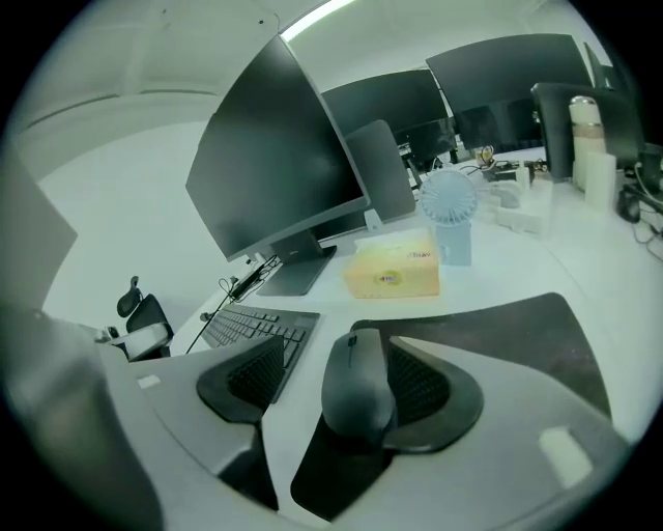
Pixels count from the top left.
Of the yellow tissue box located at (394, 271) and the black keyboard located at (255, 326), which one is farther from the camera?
black keyboard
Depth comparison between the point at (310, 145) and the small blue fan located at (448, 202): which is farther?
point at (310, 145)
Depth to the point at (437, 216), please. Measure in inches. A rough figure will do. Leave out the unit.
7
